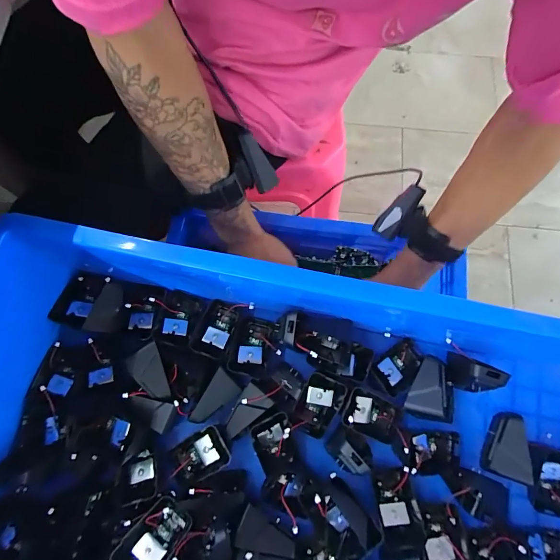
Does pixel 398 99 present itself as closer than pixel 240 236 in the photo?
No

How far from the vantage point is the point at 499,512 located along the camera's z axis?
0.358m

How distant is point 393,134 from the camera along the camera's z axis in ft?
3.534

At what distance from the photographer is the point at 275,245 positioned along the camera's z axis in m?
0.450

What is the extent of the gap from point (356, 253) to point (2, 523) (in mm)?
520

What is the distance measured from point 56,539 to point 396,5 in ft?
1.916

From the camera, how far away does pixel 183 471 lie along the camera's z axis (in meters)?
0.379

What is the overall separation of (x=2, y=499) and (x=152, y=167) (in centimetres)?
40.5

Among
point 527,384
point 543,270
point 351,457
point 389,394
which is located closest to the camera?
point 351,457

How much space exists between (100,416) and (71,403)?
1.28 inches

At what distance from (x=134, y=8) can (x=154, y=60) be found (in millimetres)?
36

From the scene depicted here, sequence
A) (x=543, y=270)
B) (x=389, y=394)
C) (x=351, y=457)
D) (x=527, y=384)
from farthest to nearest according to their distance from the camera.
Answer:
(x=543, y=270) > (x=527, y=384) > (x=389, y=394) > (x=351, y=457)

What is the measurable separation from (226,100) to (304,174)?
18.5cm

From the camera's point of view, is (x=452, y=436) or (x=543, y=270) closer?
(x=452, y=436)

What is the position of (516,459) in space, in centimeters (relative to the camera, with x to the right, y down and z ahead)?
(24.1, 18.4, 36.7)

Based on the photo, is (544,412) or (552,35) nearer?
(552,35)

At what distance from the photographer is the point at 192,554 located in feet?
1.121

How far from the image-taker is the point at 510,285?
3.191 feet

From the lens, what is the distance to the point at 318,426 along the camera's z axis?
39.9cm

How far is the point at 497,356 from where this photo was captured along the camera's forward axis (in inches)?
17.15

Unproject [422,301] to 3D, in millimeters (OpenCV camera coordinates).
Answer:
(172, 25, 431)

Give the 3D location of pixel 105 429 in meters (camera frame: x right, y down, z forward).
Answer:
(-0.186, 0.159, 0.367)

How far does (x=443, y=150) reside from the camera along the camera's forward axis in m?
1.041
